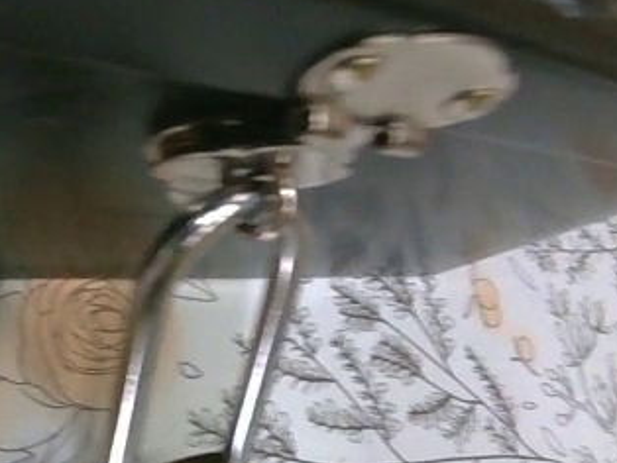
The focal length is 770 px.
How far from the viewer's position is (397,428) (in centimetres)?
17.2

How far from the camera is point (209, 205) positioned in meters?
0.078

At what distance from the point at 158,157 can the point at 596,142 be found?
61mm

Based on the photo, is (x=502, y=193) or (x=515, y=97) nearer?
(x=515, y=97)

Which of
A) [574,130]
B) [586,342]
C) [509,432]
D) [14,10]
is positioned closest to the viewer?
[14,10]

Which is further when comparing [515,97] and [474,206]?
[474,206]

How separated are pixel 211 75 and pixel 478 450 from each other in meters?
0.151

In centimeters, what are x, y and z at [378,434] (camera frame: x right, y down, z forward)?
(1.5, 4.4, 16.6)

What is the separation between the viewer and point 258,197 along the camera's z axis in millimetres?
78

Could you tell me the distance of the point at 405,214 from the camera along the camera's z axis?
128 mm

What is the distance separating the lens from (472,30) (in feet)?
0.210

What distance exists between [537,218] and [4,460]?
4.17 inches

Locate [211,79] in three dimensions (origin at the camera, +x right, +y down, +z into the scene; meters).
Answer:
(-0.008, -0.013, 0.063)

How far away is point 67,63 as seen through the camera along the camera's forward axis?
5.7cm

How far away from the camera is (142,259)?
122mm

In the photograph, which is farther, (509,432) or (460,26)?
(509,432)

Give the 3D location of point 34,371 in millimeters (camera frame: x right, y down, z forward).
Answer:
(-43, 22, 116)

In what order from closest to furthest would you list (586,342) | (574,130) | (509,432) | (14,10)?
(14,10) < (574,130) < (509,432) < (586,342)

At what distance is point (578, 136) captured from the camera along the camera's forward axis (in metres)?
0.102

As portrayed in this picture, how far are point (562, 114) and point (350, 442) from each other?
3.61 inches

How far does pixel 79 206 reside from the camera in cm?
9.0

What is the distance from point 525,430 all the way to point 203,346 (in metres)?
0.105

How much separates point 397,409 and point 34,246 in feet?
0.326
